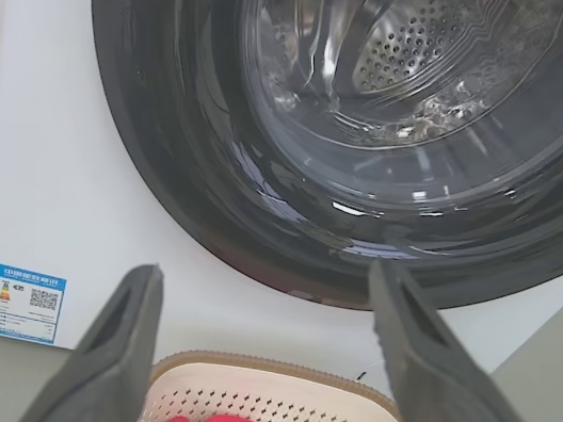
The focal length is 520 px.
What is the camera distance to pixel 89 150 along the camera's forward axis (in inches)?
16.77

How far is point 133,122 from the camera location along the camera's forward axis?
384 millimetres

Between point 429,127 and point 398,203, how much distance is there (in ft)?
0.241

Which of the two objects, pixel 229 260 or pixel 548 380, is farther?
pixel 548 380

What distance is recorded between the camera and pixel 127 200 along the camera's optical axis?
0.460m

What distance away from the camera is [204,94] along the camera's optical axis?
1.269 feet

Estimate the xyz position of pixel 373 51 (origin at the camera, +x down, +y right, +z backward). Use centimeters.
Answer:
(-13.1, 7.5, -42.8)

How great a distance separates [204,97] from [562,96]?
0.296 metres

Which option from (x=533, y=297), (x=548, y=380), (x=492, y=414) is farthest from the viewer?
(x=548, y=380)

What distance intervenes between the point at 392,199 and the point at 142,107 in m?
0.233

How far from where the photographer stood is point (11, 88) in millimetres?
390

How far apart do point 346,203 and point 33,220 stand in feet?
0.928

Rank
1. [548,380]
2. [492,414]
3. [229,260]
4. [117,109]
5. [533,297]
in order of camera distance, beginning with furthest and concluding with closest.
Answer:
[548,380] > [533,297] > [229,260] > [117,109] > [492,414]

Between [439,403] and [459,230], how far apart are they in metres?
0.420

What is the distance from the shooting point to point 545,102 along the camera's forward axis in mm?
446

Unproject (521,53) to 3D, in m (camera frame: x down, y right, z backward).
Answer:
(-0.131, 0.200, -0.435)

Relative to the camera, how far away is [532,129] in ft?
1.489

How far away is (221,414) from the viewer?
0.524m

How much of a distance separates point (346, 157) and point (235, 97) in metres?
0.119

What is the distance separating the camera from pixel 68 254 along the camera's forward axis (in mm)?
499

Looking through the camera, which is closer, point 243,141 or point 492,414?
point 492,414

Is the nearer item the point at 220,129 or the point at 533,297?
the point at 220,129

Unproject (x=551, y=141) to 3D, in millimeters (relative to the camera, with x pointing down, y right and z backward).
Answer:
(-60, 229, -446)
